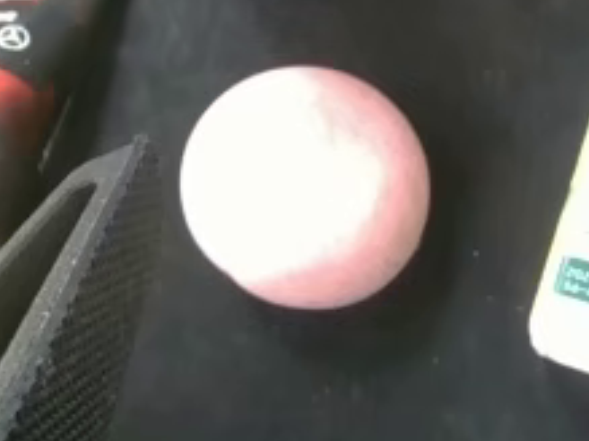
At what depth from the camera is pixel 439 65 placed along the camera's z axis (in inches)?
10.53

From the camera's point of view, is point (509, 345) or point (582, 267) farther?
point (509, 345)

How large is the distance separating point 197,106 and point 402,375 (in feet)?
0.361

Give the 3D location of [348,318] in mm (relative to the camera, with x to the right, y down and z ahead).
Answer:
(16, 29, 255)

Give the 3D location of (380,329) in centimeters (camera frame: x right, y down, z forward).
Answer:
(2.5, 3.1, 25.1)

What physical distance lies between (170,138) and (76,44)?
0.144 ft

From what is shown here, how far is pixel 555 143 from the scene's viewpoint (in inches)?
9.86

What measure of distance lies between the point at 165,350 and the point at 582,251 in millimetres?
130

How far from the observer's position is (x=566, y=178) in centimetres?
24.6

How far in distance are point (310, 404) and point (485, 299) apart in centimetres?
5.8

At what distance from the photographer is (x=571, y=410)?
0.229 m

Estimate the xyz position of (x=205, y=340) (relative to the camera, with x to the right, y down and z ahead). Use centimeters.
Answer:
(-2.5, 3.6, 26.7)

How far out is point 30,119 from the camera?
0.280m

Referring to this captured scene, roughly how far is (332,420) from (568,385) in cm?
6.7

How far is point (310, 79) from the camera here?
0.237 m

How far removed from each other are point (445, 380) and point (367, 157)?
67mm

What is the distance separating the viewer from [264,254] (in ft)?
0.750

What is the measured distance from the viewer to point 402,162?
9.12 inches

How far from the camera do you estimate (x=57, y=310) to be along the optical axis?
3.79 inches
